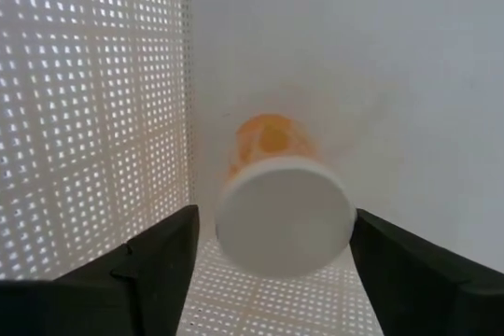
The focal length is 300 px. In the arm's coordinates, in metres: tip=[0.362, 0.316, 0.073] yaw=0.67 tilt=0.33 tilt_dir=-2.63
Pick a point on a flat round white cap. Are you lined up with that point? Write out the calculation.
Flat round white cap: pixel (283, 214)
Spot straight below the gripper: (279, 223)
Offset right in the image ≈ 0.004 m
Offset up in the image ≈ 0.010 m
Image right, in the arm's axes = (cos(yaw), sin(yaw)) = (cos(0.67), sin(0.67)) = (0.784, 0.621)
Image up, in the arm's axes = (-sin(yaw), cos(yaw)) = (-0.621, 0.784)
Move = offset right × image right + offset up × image up = 0.004 × (0.784, 0.621) + 0.010 × (-0.621, 0.784) = (-0.003, 0.010) m
Target = tip + move = (0.362, 0.316) + (-0.003, 0.010) = (0.359, 0.326) m
Length of the move = √((-0.003)² + 0.010²) = 0.010 m
Lined up (within 0.02 m)? 0.010 < 0.02, so yes
